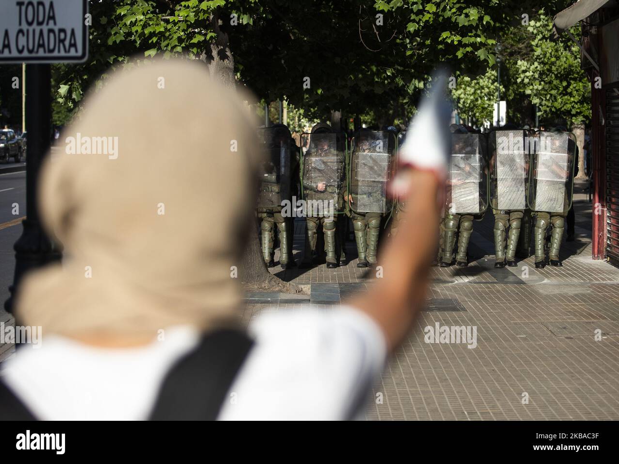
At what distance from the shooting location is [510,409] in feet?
18.0

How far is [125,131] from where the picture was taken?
3.91 feet

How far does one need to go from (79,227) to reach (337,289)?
353 inches

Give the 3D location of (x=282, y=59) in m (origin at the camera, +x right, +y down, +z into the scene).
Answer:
(-0.37, -2.35, 11.01)

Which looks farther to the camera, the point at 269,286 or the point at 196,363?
the point at 269,286

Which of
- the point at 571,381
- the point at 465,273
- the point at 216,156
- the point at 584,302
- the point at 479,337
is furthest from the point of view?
the point at 465,273

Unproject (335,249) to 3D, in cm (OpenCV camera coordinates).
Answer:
(38, 26, 1185)

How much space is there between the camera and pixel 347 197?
1178cm

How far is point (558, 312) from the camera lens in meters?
8.64

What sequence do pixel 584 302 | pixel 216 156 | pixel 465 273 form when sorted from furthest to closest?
pixel 465 273, pixel 584 302, pixel 216 156

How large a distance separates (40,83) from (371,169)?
30.4ft

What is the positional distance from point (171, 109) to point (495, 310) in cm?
806

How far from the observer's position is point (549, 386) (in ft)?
19.7

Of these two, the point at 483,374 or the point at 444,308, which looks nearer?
the point at 483,374

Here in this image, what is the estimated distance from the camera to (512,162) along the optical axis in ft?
37.9

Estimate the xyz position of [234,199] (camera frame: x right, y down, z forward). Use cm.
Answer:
(-11, -5, 120)

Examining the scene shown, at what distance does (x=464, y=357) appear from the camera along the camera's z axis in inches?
272

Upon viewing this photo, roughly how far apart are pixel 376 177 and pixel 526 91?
61.5ft

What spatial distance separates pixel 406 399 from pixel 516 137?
22.1ft

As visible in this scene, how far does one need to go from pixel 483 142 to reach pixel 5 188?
65.4ft

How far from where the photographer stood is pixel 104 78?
10.1 m

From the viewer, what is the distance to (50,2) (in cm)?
257

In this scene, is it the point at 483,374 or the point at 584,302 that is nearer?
the point at 483,374
